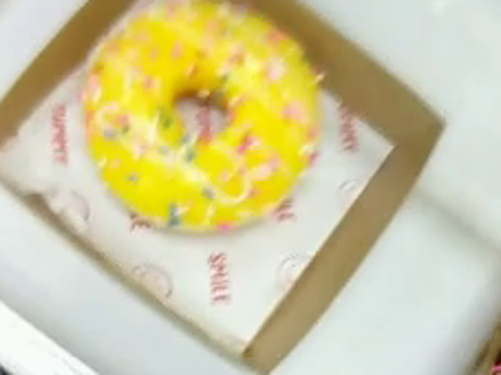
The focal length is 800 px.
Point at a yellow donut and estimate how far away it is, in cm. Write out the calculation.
Position in the image: (208, 49)
Opposite edges: (87, 114), (318, 114)
Size in the image = 318 - 87 = 231 px
Actual size ≈ 8.9 cm
Distance = focal length * actual size / size in the image = 800 * 8.9 / 231 = 30.8 cm
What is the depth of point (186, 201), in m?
0.291
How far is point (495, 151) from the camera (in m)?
0.357
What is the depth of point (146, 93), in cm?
29.0
